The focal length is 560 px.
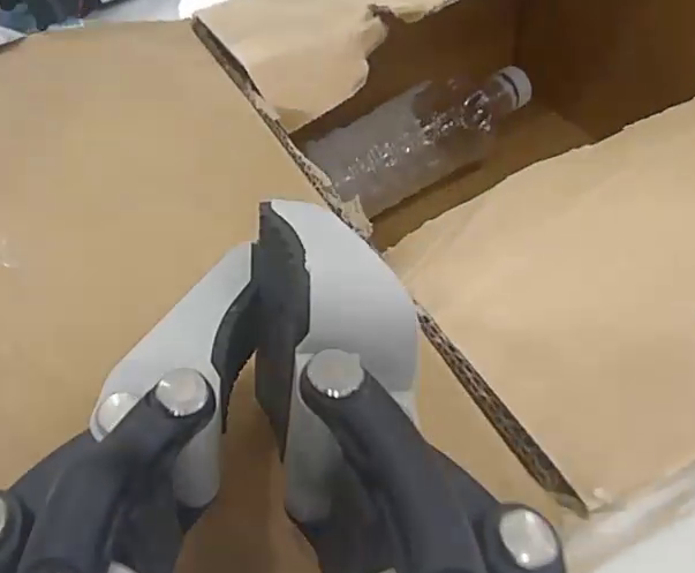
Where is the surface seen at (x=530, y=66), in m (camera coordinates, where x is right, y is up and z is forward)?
(0.125, 0.153, 0.393)

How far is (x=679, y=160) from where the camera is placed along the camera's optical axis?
0.20 m

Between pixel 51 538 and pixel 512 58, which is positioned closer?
pixel 51 538

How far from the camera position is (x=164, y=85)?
0.735ft

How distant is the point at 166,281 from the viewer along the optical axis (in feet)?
0.52

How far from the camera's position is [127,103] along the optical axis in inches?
8.50

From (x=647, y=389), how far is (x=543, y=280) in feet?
0.14

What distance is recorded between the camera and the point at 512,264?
18.0 cm

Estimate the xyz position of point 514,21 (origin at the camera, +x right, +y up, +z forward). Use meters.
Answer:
(0.111, 0.178, 0.376)

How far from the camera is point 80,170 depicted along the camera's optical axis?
0.629 feet

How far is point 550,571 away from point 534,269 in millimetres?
117

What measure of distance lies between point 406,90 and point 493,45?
0.07 meters

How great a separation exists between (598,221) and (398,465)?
0.14 meters

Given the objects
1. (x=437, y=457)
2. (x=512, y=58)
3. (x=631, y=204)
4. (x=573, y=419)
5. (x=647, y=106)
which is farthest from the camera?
(x=512, y=58)

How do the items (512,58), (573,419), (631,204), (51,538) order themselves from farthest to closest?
1. (512,58)
2. (631,204)
3. (573,419)
4. (51,538)

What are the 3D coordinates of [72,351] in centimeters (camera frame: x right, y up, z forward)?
(-7.9, -1.9, 14.8)

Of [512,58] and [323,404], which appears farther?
[512,58]

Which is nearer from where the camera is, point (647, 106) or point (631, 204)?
point (631, 204)

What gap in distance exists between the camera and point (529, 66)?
0.39 m

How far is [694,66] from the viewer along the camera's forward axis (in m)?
0.30

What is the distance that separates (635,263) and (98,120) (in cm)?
19.8

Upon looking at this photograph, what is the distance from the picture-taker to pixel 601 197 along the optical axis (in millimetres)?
193

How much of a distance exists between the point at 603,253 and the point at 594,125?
0.24 metres
